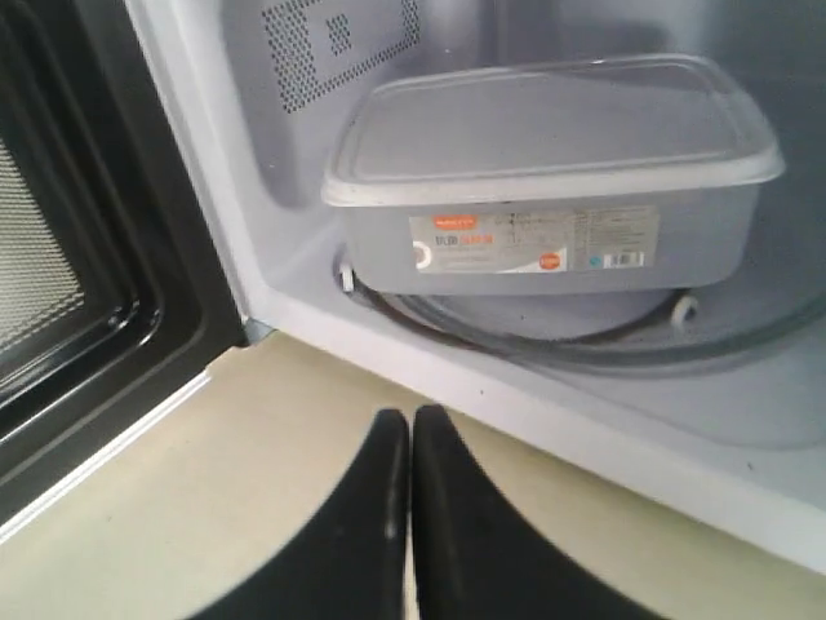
**Question:** Where the white plastic container at x=542, y=144 currently is, that's where the turntable at x=723, y=339 should go; what's the move in the camera's left/right, up/down and forward/back directions? Answer in millimeters.
**Answer:** Left by 74 millimeters, then up by 83 millimeters, then forward by 6 millimeters.

**Question:** Quick check: is the white plastic container at x=542, y=144 less than 100 millimeters wide? Answer yes or no.
**Answer:** No.

